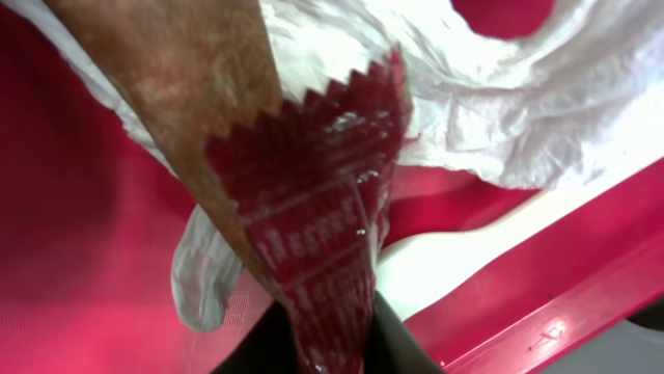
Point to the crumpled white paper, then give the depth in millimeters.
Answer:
[488, 94], 71 millimeters

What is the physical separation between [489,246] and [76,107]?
106 mm

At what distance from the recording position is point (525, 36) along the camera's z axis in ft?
0.238

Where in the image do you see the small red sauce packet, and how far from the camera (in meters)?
(315, 207), 0.066 meters

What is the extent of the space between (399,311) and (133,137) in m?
0.084

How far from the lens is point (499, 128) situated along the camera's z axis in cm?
7.5

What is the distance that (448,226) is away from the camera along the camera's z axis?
95 mm

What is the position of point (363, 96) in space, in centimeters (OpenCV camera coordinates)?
(0.6, -1.7, 6.4)

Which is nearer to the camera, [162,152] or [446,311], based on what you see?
[162,152]

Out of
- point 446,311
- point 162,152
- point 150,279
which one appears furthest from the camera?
point 446,311

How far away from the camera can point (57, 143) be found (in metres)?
0.062

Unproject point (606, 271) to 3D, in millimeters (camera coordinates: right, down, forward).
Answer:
(116, 35, 140)

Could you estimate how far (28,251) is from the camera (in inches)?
2.76

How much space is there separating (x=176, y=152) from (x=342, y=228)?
0.034m

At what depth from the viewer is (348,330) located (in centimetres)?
7.6

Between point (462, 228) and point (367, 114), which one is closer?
point (367, 114)

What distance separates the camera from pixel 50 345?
82 millimetres

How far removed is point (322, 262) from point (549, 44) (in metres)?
0.066

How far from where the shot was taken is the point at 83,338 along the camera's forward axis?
0.084 meters
